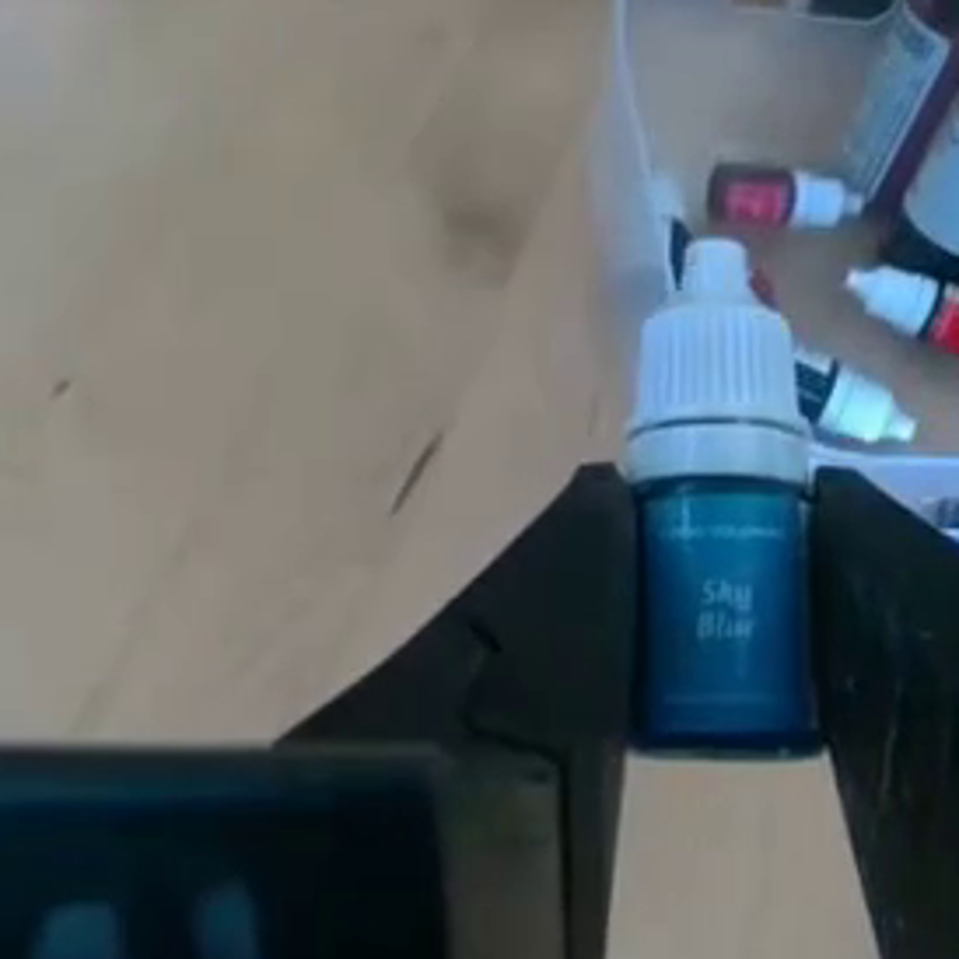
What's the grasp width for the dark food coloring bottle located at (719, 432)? About 1.5 centimetres.
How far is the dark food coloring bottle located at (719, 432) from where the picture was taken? About 9.9 centimetres.
